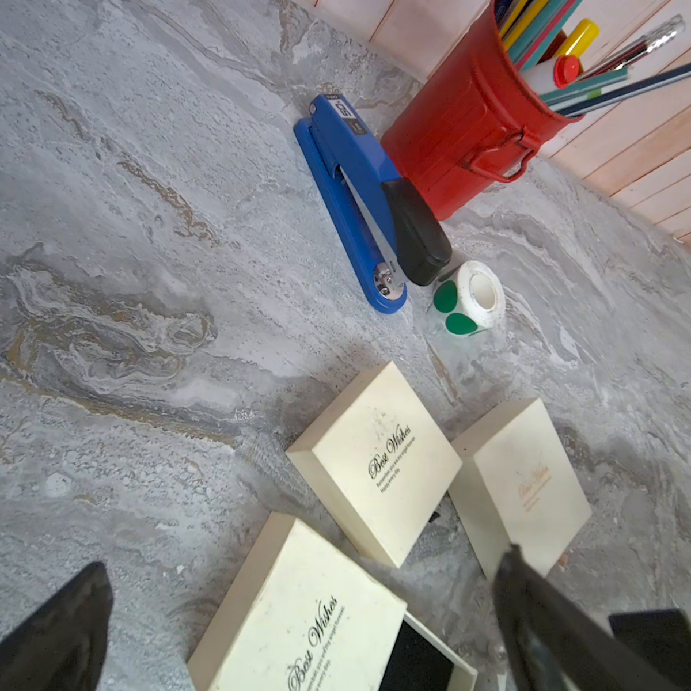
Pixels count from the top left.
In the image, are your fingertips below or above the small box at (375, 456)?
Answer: Below
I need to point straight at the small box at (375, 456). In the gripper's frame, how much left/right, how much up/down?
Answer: 0.042 m right, 0.060 m down
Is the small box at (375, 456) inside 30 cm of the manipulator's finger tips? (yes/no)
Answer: Yes
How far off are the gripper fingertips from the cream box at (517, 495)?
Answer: 0.223 m
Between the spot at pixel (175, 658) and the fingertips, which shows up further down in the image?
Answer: The spot at pixel (175, 658)
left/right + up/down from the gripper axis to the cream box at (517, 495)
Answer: 0.145 m right, 0.109 m down
